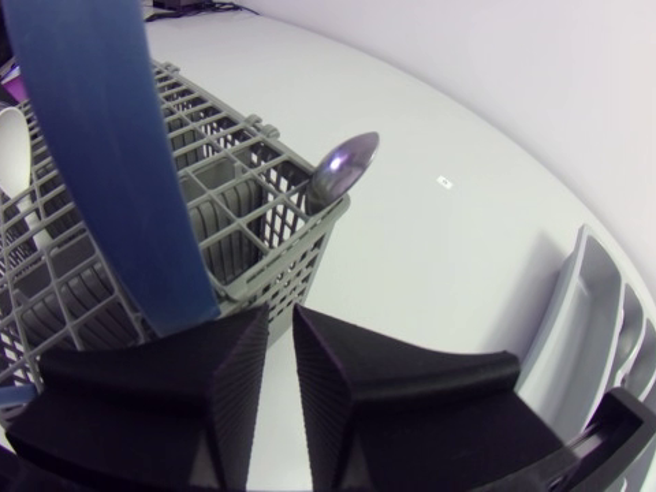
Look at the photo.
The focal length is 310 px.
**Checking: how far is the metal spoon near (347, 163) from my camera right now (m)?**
0.131m

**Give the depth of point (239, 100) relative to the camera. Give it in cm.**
36.5cm

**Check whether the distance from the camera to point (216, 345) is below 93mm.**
Yes

